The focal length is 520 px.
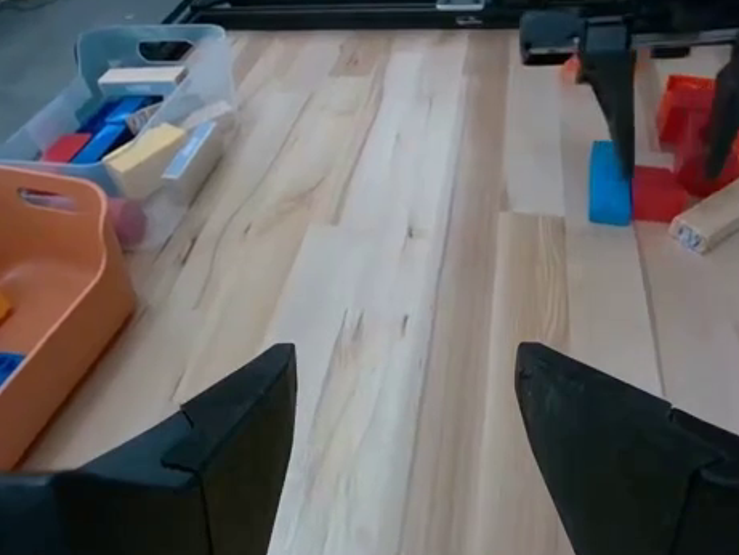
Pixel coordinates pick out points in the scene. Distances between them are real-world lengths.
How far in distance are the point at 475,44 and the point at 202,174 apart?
316 mm

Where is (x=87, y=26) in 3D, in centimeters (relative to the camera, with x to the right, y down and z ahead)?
(-162.3, -144.2, 291.9)

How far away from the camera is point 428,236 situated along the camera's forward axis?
1.166 ft

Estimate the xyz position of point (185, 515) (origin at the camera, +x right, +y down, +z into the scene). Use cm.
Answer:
(-1.9, 2.5, 5.4)

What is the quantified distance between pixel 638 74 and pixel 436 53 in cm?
19.0

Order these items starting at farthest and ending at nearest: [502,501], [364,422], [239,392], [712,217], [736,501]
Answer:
[712,217] → [364,422] → [502,501] → [239,392] → [736,501]

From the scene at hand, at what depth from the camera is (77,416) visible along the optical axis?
0.927 feet

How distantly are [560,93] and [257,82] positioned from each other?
29.1cm

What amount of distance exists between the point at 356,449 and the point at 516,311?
0.407 ft

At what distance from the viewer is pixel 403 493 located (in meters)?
0.243

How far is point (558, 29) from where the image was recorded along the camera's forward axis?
301 mm

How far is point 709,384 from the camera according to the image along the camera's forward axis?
26.8 centimetres

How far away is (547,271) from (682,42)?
0.487 ft

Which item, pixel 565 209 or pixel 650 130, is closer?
pixel 565 209

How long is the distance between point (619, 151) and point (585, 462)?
0.285 m

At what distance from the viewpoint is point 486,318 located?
306 millimetres

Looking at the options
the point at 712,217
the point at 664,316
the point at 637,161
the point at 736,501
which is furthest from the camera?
the point at 637,161

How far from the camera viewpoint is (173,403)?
28.4 centimetres

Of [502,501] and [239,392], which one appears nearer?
[239,392]

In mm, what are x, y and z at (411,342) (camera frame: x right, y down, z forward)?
(24, 37, 299)

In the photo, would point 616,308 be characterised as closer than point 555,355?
No

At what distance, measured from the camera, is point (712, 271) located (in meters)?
0.316

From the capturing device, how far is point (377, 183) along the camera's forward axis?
1.304ft
